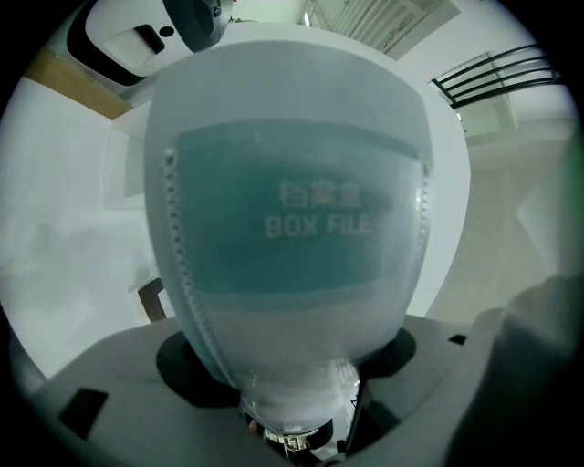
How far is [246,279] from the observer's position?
0.174ft

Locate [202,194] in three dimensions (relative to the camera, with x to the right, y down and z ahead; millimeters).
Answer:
(-33, -15, 45)

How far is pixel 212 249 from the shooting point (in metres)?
0.050

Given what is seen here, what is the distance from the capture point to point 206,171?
4.4 centimetres

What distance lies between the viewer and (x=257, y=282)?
5.4 cm

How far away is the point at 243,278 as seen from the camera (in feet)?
0.173

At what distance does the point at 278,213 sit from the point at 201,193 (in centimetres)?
3.0

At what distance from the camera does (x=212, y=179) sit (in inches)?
1.74

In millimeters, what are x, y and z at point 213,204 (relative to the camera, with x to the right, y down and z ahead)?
(-29, -11, 46)

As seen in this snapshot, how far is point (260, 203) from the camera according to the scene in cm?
4.7

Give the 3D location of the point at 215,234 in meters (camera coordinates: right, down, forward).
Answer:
(-0.029, 0.000, 0.048)

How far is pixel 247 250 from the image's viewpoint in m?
0.050

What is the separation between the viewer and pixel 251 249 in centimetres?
5.0
